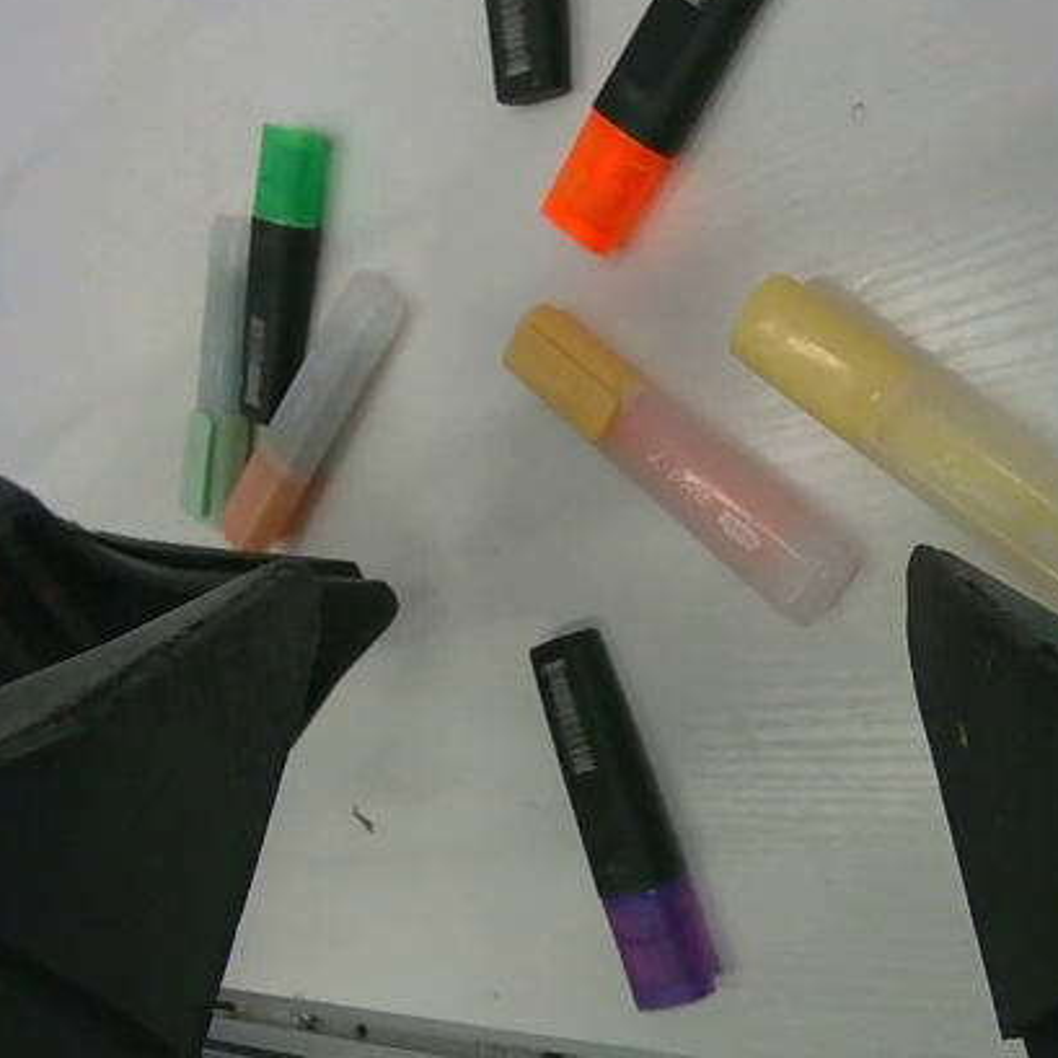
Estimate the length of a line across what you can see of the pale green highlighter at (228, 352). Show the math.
Real span ≈ 11.4 cm
Edge pixels: (210, 522), (243, 218)
Span in the image = √((243 − 210)² + (522 − 218)²) = 306 px
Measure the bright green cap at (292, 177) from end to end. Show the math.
Real span ≈ 3.1 cm
Edge pixels: (287, 223), (298, 128)
Span in the image = √((298 − 287)² + (223 − 128)²) = 96 px
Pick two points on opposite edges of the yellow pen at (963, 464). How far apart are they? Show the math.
Real span ≈ 2.6 cm
Edge pixels: (935, 505), (1001, 412)
Span in the image = √((1001 − 935)² + (505 − 412)²) = 114 px
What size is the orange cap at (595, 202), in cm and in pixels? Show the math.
Real span ≈ 3.1 cm
Edge pixels: (574, 240), (633, 137)
Span in the image = √((633 − 574)² + (240 − 137)²) = 119 px
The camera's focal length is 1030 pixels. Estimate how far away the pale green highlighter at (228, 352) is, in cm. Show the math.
Depth = focal length × real span / span in the image = 1030 × 11.4 / 306 = 38.4 cm
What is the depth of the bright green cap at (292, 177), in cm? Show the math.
Depth = focal length × real span / span in the image = 1030 × 3.1 / 96 = 33.3 cm
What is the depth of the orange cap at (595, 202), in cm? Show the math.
Depth = focal length × real span / span in the image = 1030 × 3.1 / 119 = 26.8 cm
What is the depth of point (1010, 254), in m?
0.222
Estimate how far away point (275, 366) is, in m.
0.359
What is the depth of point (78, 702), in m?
0.091
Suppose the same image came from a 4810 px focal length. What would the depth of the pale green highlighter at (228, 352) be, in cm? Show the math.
Depth = focal length × real span / span in the image = 4810 × 11.4 / 306 = 179.2 cm
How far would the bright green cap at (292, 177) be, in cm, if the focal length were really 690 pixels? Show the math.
Depth = focal length × real span / span in the image = 690 × 3.1 / 96 = 22.3 cm
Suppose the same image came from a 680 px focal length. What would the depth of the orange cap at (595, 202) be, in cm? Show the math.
Depth = focal length × real span / span in the image = 680 × 3.1 / 119 = 17.7 cm
